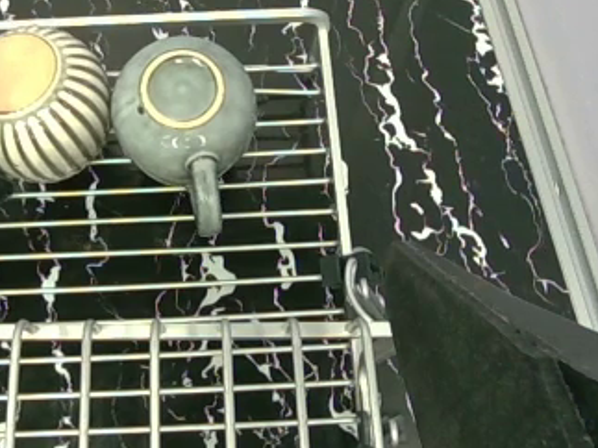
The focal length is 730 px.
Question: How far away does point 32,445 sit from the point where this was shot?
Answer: Approx. 49.8 cm

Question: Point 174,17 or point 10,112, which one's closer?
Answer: Point 10,112

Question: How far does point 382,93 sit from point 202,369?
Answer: Approx. 26.7 cm

